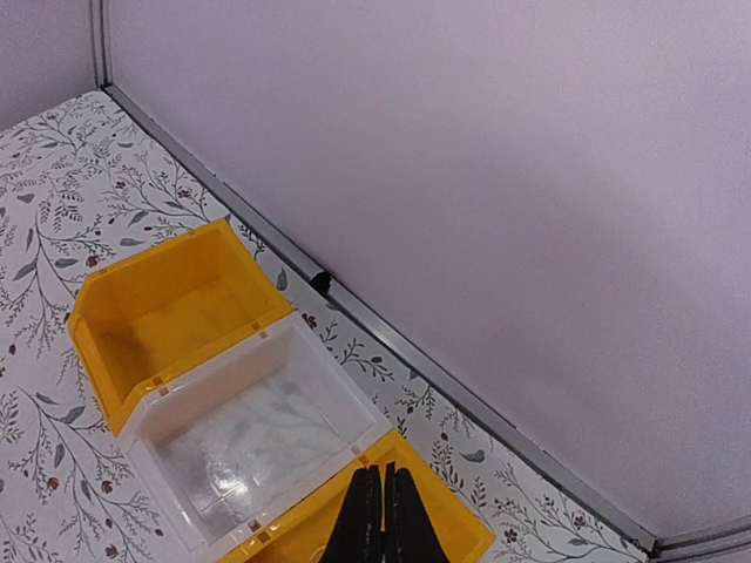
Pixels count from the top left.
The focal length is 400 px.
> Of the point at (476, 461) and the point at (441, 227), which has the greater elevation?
point at (441, 227)
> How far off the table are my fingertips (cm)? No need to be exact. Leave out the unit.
25
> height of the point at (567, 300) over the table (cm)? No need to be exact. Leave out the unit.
16
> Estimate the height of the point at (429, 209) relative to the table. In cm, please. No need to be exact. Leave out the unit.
15
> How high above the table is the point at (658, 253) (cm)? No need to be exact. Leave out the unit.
25
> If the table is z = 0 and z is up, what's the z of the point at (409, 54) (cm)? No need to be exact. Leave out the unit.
26
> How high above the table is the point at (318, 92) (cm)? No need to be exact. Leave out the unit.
19
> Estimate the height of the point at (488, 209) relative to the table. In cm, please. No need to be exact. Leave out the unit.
18
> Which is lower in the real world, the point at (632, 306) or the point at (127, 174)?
point at (127, 174)
